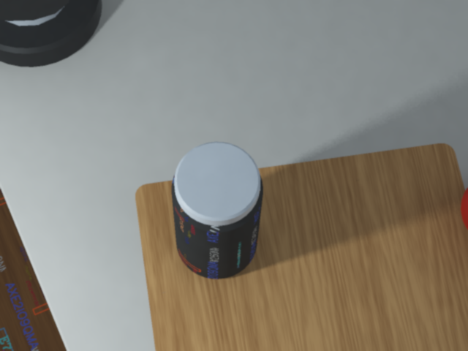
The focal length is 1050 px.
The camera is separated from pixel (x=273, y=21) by 1094 millimeters.
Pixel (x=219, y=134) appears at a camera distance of 1042 millimeters.
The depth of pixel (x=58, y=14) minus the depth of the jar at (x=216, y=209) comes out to 206 millimeters.
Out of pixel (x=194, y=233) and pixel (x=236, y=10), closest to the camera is pixel (x=194, y=233).
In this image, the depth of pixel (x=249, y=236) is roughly 906 millimeters.
